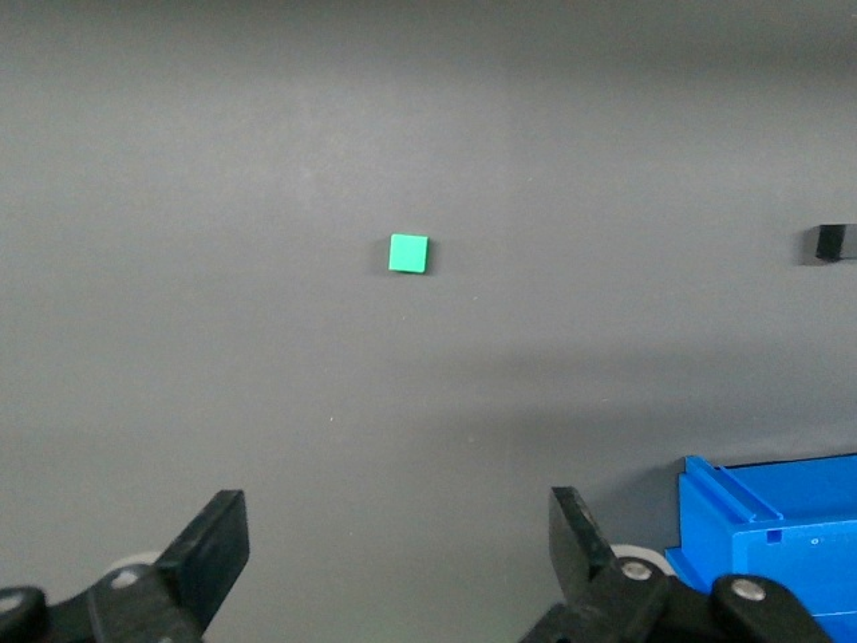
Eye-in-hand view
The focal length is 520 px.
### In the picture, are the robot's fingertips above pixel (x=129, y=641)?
yes

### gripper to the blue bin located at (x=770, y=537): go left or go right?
right

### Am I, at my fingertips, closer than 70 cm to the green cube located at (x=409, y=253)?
yes

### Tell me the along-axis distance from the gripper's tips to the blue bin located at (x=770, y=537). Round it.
~28 cm

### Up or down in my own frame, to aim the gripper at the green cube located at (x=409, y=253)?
up

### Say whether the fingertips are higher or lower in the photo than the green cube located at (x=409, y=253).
lower

